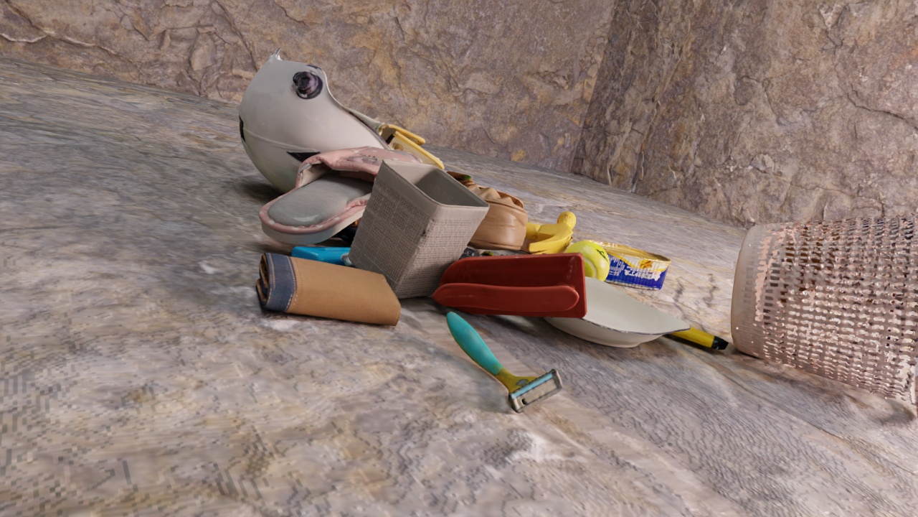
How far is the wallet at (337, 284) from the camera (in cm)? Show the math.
Edge pixels: (256, 282), (399, 304)
Physical size across the view ≈ 12.7 cm
Size in the image = √((399 − 256)² + (304 − 282)²) = 145 px
Focal length ≈ 660 px
Distance = focal length × physical size ÷ size in the image = 660 × 12.7 ÷ 145 = 57.8 cm
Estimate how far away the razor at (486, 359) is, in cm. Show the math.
Edge pixels: (446, 321), (562, 387)
Physical size across the view ≈ 10.4 cm
Size in the image = √((562 − 446)² + (387 − 321)²) = 133 px
Distance = focal length × physical size ÷ size in the image = 660 × 10.4 ÷ 133 = 51.6 cm
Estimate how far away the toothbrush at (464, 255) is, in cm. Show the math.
Edge pixels: (341, 261), (479, 252)
Physical size across the view ≈ 16.2 cm
Size in the image = √((479 − 341)² + (261 − 252)²) = 138 px
Distance = focal length × physical size ÷ size in the image = 660 × 16.2 ÷ 138 = 77.5 cm
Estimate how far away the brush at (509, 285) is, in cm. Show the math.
Edge pixels: (432, 295), (586, 295)
Physical size across the view ≈ 14.8 cm
Size in the image = 586 − 432 = 154 px
Distance = focal length × physical size ÷ size in the image = 660 × 14.8 ÷ 154 = 63.4 cm
